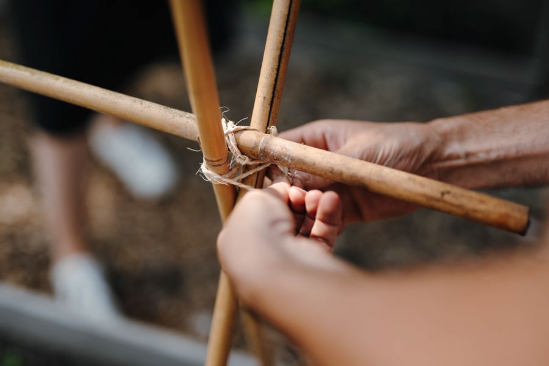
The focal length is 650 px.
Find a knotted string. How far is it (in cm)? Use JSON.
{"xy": [238, 158], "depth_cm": 51.8}
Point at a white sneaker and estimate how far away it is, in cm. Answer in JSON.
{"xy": [135, 158], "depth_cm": 120.3}
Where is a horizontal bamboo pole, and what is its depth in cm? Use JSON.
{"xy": [387, 180], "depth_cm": 48.1}
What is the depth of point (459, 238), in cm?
110.0
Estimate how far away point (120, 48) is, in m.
0.929
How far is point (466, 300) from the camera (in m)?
0.399
